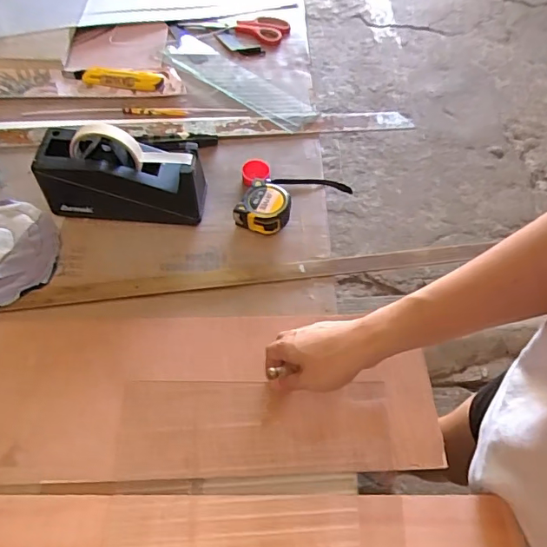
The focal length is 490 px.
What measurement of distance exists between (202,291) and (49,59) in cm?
51.9

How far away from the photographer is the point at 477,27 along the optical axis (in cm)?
232.0

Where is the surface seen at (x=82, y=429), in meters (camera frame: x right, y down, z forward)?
(-0.204, 0.166, 0.523)

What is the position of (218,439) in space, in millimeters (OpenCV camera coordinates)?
(-62, 187, 553)

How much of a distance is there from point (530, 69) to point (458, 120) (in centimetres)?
55.5

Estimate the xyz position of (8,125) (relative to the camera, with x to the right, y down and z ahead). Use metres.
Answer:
(-0.409, -0.228, 0.757)

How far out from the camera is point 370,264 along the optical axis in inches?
25.43

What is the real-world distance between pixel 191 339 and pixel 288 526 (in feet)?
0.735

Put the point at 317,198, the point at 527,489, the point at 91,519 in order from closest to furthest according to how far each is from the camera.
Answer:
1. the point at 527,489
2. the point at 91,519
3. the point at 317,198

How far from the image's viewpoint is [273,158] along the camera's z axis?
2.411 feet

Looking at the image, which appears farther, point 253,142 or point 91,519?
point 253,142

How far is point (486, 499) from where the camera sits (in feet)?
1.647

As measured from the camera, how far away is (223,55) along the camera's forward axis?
0.866 m

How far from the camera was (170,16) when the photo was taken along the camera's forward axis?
925 mm

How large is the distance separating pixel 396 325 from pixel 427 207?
4.621ft

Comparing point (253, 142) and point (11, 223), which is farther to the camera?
point (253, 142)

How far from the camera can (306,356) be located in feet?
1.494

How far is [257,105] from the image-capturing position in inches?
31.49

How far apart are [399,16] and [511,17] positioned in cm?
55.4

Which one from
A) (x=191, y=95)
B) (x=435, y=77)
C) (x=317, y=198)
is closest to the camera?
(x=317, y=198)

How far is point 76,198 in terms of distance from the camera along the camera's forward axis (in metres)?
0.635

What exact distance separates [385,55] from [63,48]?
1.712m

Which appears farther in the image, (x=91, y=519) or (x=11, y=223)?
(x=11, y=223)
